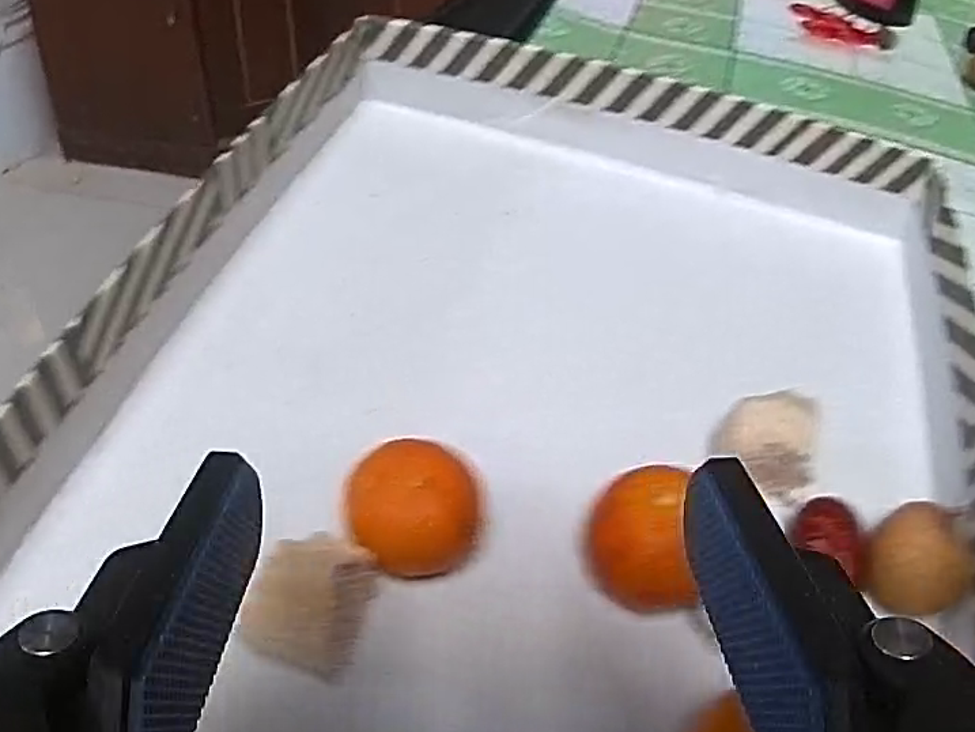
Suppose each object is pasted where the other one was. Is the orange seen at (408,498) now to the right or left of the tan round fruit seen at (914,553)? right
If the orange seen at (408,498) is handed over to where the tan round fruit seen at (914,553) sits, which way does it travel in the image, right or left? right
